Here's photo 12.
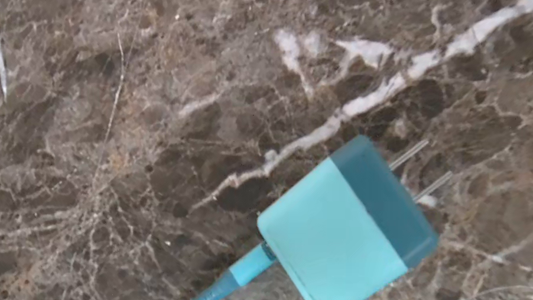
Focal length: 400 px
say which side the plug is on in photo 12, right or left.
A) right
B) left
A
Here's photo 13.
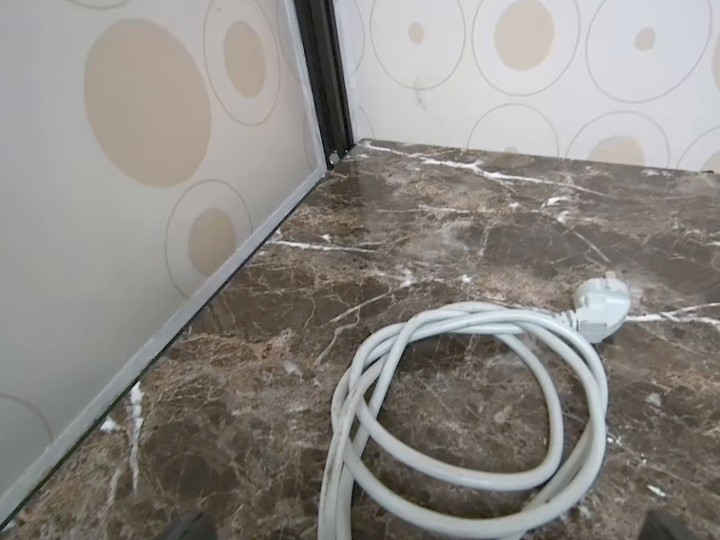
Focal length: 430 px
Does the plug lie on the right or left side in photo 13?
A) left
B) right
B
